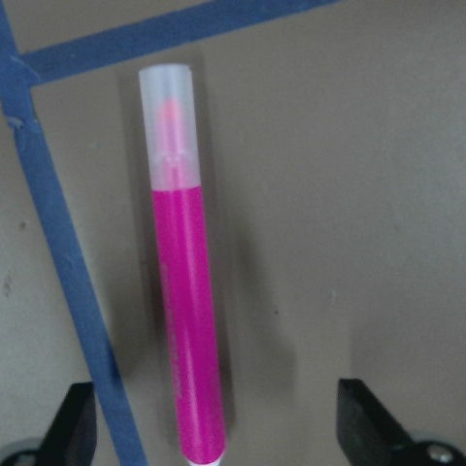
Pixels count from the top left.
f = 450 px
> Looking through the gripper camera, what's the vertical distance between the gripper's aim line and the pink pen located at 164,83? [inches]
up 4.1
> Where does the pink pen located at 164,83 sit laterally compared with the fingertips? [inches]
left 0.7
